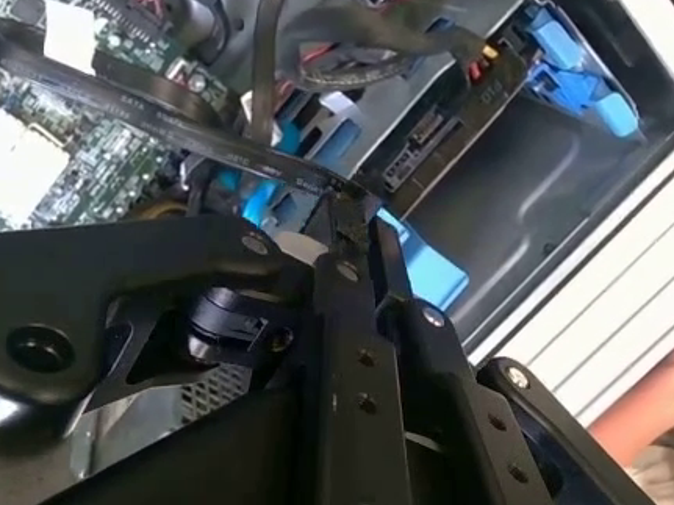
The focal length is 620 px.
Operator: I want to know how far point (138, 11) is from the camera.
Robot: The camera is 26.6 centimeters from point (138, 11).
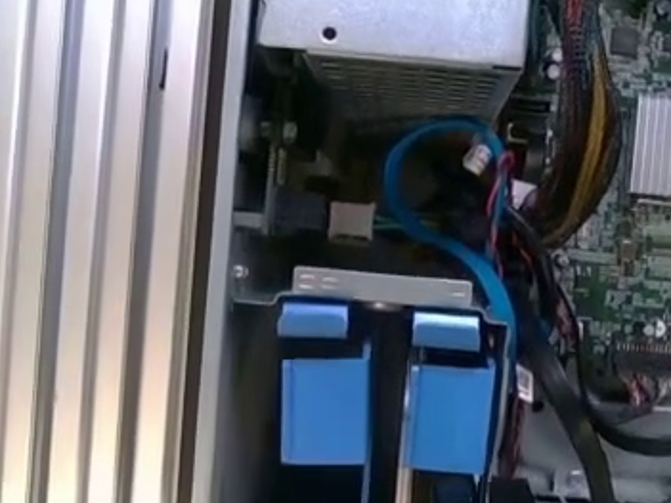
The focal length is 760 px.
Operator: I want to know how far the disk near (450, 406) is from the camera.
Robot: The camera is 18.3 centimeters from the disk near (450, 406).
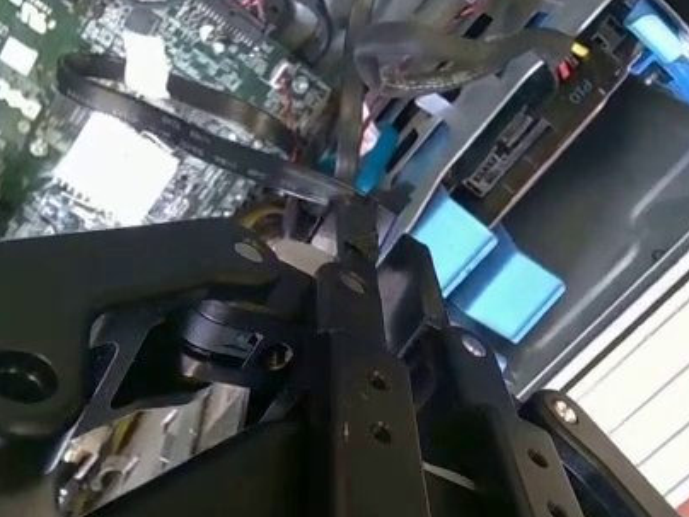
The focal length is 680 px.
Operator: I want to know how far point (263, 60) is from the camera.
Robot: The camera is 30.8 centimeters from point (263, 60).
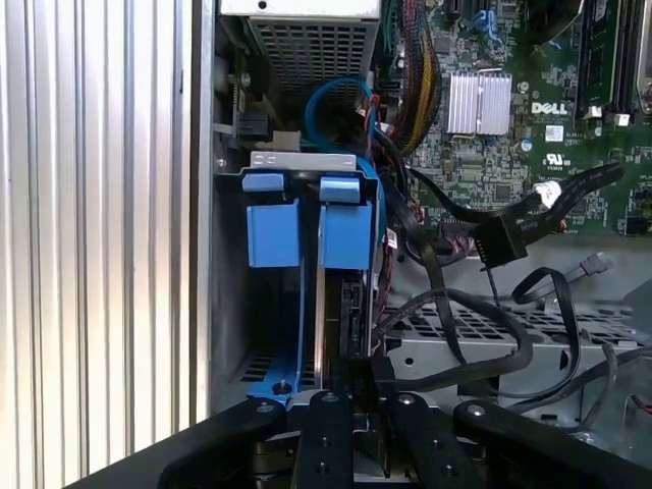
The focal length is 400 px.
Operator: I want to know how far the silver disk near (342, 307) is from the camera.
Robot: The camera is 17.7 centimeters from the silver disk near (342, 307).
